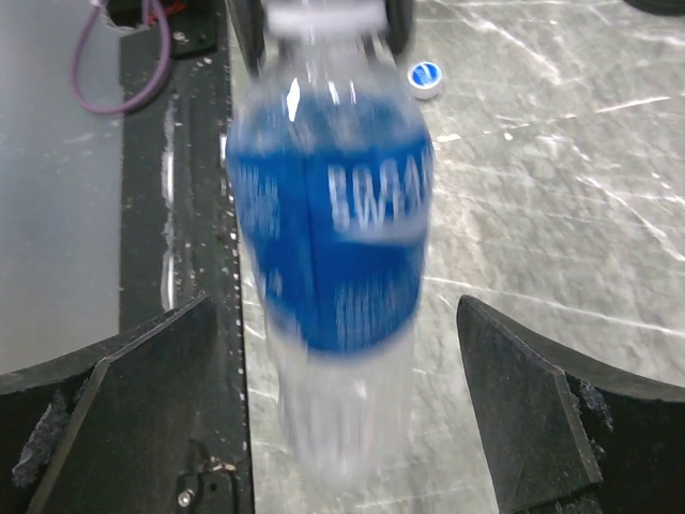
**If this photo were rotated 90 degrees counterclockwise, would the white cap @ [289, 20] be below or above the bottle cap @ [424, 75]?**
below

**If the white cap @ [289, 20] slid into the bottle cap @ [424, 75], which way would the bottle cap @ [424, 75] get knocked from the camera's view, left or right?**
right

